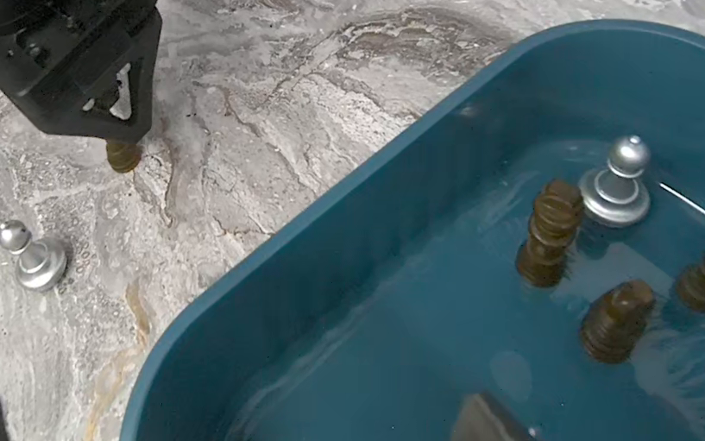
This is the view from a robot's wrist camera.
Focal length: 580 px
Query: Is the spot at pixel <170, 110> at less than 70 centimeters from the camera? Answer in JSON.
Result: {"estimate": true}
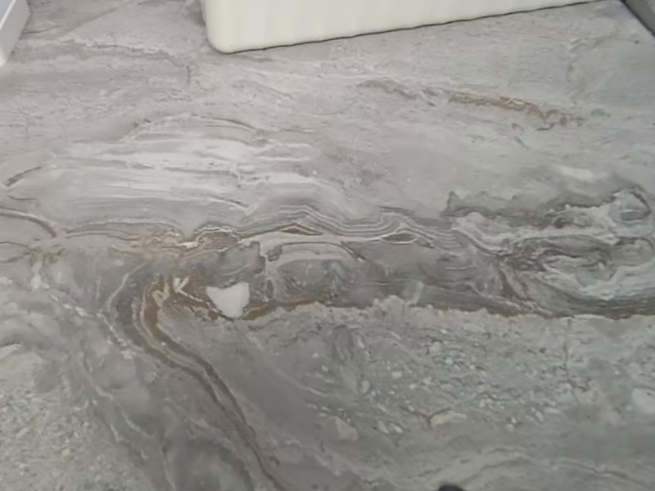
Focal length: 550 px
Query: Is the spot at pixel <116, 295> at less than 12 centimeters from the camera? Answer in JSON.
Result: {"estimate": false}
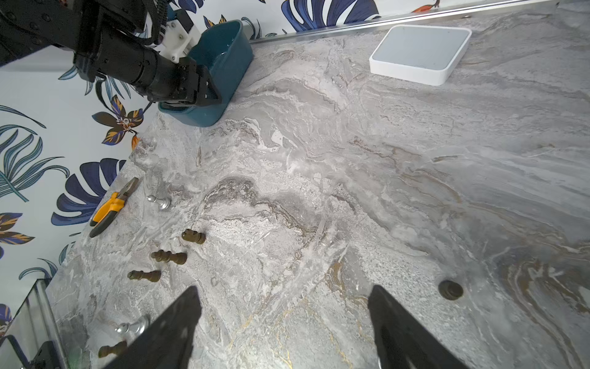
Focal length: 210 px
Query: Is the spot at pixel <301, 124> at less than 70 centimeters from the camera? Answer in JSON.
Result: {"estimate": true}
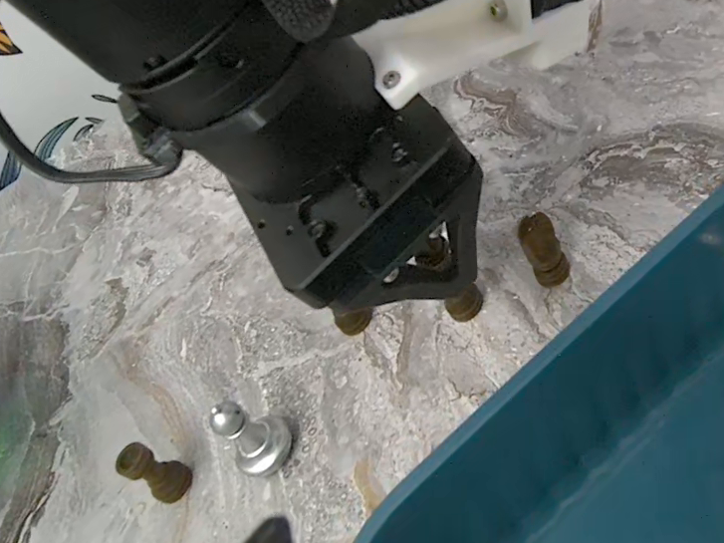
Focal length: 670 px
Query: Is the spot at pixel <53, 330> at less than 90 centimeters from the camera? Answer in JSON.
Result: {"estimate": true}
